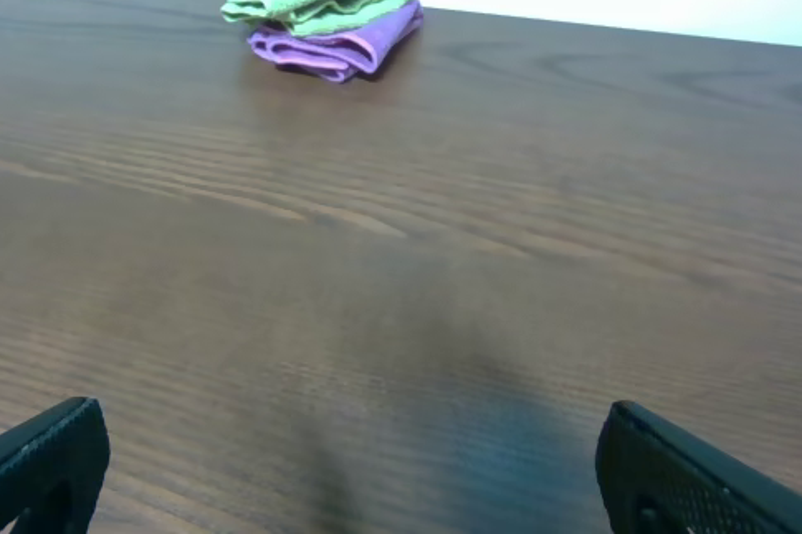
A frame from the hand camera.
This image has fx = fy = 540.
claw tip to the purple cloth seen at <334, 55> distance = 39 centimeters
